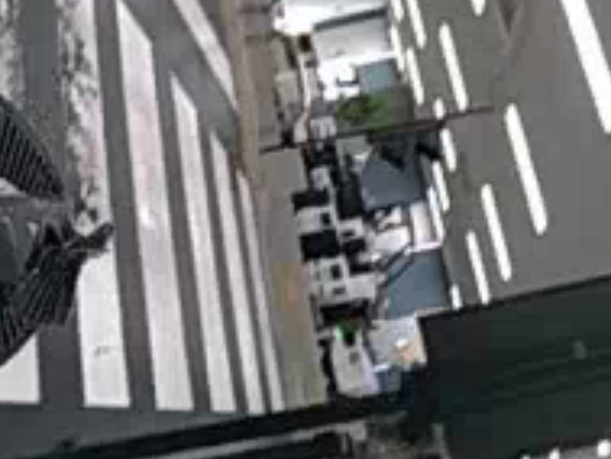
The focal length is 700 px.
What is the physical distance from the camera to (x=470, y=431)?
148.4cm

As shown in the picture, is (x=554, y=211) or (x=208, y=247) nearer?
(x=208, y=247)

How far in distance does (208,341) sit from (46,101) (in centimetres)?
203.9

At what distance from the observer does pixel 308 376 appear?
7112mm

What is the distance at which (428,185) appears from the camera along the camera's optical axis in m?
10.46

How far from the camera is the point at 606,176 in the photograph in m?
4.68

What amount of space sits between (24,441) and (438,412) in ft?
4.14

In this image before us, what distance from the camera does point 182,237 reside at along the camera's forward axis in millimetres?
4132

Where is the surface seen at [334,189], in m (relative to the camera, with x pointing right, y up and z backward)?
(0.397, 0.565, -9.895)

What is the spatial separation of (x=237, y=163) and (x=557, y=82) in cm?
282.4

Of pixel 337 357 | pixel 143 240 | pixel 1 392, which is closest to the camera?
pixel 1 392

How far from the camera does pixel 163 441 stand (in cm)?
147.9

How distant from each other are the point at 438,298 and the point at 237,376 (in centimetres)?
671.3

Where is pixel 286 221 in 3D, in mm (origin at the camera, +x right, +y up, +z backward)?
(-214, 84, -7484)

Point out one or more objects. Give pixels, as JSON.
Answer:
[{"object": "packet", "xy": [11, 240]}]

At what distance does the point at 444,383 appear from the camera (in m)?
1.43

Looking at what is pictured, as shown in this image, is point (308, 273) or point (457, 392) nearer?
point (457, 392)

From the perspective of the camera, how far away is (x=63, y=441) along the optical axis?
7.335 ft
